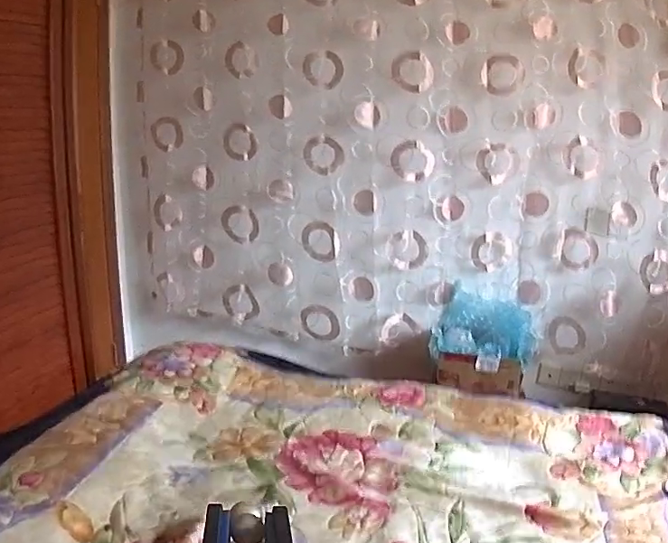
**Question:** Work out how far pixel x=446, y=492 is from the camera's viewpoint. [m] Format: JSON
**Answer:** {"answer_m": 1.00}

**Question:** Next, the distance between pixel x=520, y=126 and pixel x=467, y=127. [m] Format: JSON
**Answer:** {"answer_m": 0.19}

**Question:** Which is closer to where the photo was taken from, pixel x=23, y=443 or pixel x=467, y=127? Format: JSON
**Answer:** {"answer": "pixel x=23, y=443"}

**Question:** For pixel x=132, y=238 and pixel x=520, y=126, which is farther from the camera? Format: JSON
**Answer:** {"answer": "pixel x=132, y=238"}

